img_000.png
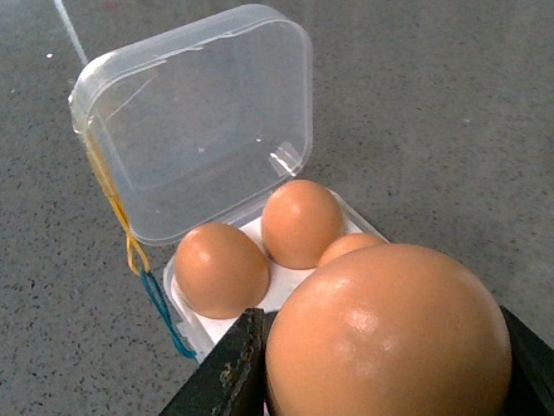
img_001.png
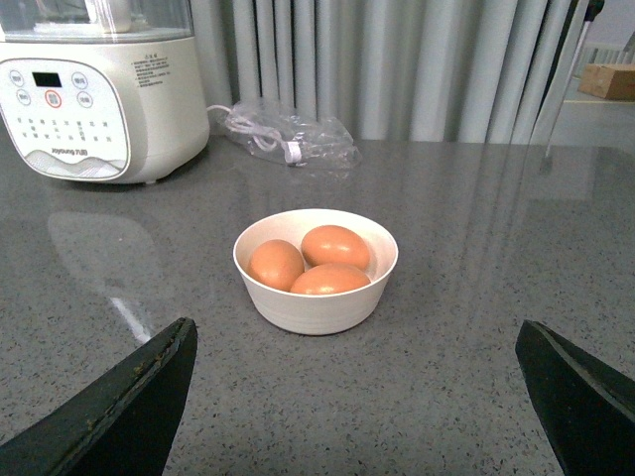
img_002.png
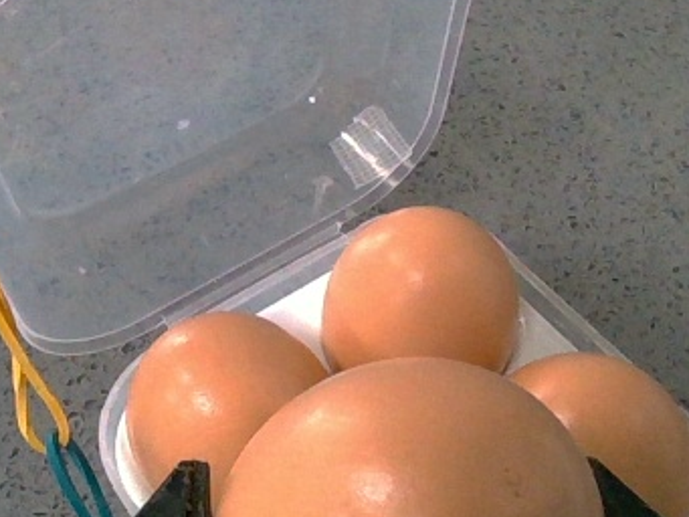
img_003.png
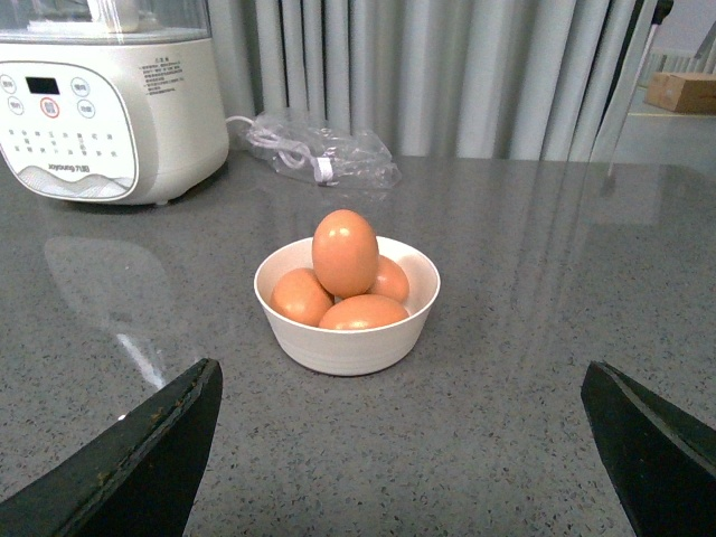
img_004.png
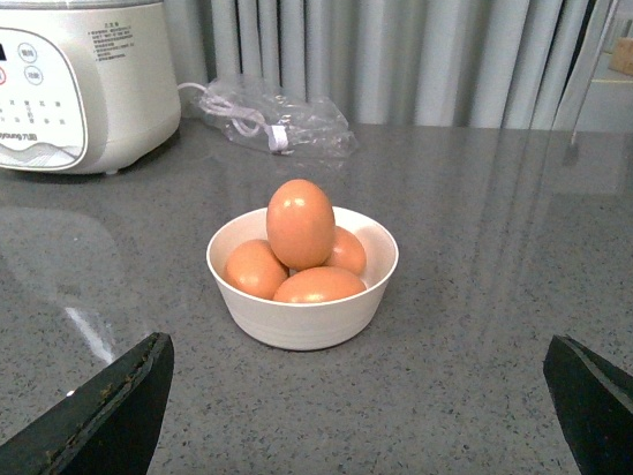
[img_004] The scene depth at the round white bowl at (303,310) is 241mm.
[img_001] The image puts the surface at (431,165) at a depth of 582mm.
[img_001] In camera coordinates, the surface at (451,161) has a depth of 595mm.
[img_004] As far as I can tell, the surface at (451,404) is 241mm from the camera.
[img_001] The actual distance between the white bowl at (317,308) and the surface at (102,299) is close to 180mm.
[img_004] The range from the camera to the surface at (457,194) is 479mm.
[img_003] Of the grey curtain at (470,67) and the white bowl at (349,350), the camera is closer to the white bowl.
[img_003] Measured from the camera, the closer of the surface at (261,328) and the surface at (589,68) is the surface at (261,328).
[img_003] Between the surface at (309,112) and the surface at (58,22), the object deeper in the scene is the surface at (309,112).
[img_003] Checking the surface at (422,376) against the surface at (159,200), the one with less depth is the surface at (422,376).
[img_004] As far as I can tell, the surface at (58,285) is 330mm from the camera.
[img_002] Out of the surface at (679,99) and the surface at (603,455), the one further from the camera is the surface at (679,99).
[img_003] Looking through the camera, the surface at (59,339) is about 304mm away.
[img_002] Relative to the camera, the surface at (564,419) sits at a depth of 137mm.
